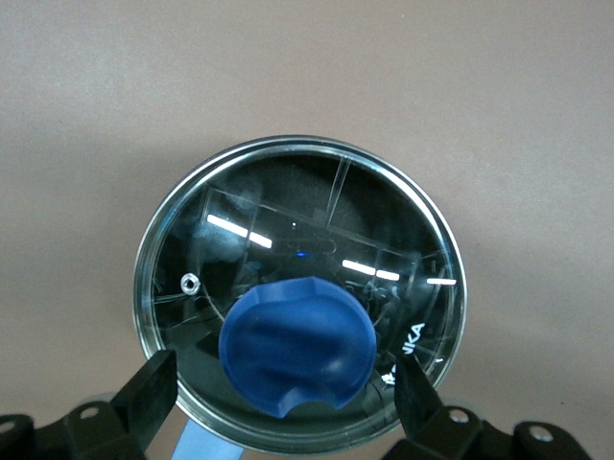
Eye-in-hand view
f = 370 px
> How far must I push the gripper forward so the fingertips line up with the lid at 303,222? Answer in cm. No need to be exact.
Looks like 6 cm.
> wrist camera vertical offset from the tool axis to the lid at 303,222
Answer in cm. No need to be exact.
Approximately 6 cm up.
